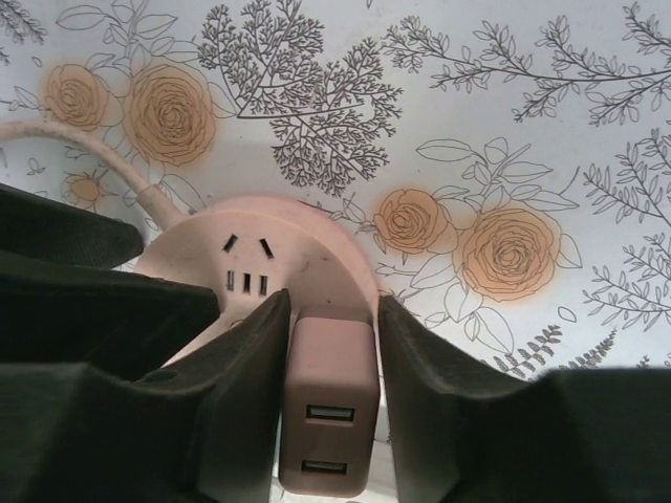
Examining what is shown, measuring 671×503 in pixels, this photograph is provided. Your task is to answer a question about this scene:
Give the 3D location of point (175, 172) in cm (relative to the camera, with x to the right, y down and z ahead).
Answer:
(-6.9, -3.3, 17.4)

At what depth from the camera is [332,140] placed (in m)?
0.161

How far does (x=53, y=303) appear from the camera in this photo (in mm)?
100

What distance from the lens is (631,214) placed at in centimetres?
15.4

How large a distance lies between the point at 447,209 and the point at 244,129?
86mm

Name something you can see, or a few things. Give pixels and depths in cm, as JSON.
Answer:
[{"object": "dusty-pink USB plug", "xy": [327, 388], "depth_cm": 11.1}, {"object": "socket", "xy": [262, 236], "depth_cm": 14.5}]

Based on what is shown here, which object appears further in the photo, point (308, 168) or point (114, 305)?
point (308, 168)

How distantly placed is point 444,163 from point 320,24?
69 millimetres

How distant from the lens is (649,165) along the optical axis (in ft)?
0.485

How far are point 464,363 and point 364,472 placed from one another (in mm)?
57

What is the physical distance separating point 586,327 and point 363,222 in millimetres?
102

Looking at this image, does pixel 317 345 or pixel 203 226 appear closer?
pixel 317 345

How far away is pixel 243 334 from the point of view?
10.1 cm

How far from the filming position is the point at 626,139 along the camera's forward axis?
14.7cm

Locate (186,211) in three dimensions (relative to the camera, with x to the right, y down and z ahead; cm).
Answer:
(-6.6, -1.7, 17.8)

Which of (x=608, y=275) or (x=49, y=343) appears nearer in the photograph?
(x=49, y=343)

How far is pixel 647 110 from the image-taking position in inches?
5.63

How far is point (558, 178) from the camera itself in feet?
0.504
